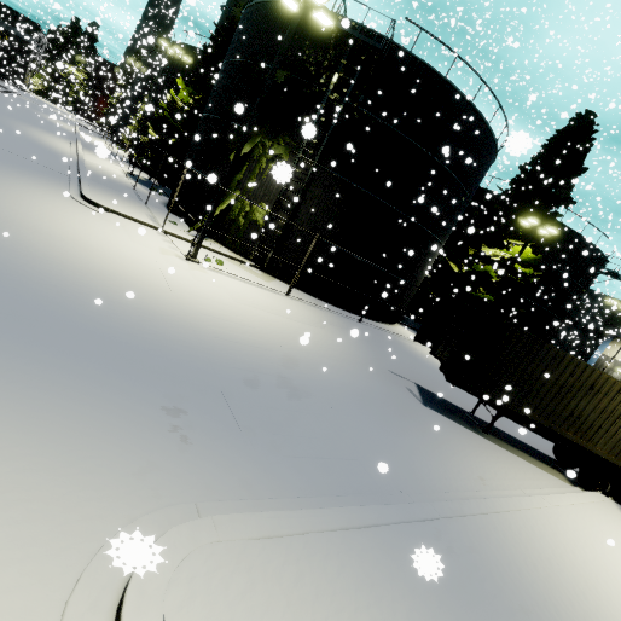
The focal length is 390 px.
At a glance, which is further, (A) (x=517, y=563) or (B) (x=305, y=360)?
(B) (x=305, y=360)

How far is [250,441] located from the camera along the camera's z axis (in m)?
6.41

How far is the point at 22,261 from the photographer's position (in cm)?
841

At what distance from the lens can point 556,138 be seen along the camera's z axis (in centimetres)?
2689

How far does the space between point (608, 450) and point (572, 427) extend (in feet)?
4.57

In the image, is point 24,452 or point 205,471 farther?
point 205,471

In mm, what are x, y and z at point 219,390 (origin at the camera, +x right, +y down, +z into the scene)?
(-1791, 1572, 7444)

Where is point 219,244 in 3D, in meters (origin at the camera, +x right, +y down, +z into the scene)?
(-4.95, -3.52, 20.85)

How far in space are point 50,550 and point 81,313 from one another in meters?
5.19

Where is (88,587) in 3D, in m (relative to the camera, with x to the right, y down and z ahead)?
(-1.92, 2.39, 3.21)

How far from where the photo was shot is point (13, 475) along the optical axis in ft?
12.7

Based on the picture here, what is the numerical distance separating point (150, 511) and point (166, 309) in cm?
633

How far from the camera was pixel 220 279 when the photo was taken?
48.7 feet

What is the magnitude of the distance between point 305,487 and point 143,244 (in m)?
11.6

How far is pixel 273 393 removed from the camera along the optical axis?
27.8ft

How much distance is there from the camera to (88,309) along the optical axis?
787cm

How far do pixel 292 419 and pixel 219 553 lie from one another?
398cm

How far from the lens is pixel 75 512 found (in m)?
3.82

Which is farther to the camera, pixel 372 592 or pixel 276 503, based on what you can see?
pixel 276 503

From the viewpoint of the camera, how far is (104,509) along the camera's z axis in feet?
13.2

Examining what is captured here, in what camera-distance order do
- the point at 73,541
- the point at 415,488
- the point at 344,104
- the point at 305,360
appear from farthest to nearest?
the point at 344,104 → the point at 305,360 → the point at 415,488 → the point at 73,541

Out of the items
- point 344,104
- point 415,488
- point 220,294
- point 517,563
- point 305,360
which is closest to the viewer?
point 517,563

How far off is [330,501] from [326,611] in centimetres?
198
